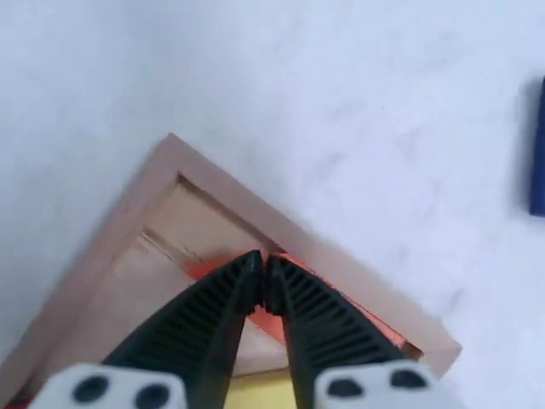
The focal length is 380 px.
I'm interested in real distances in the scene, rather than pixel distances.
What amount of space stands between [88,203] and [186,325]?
65 mm

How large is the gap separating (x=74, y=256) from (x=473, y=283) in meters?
0.14

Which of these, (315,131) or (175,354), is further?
(315,131)

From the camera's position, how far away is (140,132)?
13.1cm

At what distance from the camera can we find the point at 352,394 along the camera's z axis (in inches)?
2.87

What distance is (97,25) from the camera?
12.9 cm

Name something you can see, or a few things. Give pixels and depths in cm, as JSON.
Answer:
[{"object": "tray", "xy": [328, 249], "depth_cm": 13.0}]

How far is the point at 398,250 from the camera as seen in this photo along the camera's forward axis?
5.15 inches

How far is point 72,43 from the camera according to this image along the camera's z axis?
129 millimetres

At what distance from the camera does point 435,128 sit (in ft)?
0.42

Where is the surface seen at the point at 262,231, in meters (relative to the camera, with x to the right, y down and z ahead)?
(-0.006, 0.009, 0.127)

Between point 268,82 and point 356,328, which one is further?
point 268,82

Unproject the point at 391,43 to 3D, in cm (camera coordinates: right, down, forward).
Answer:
(3.6, -5.4, 12.8)

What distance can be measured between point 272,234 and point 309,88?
5.1 cm

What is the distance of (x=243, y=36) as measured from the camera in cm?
12.9

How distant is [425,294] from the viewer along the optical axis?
0.13m

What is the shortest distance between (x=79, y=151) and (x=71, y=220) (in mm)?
24
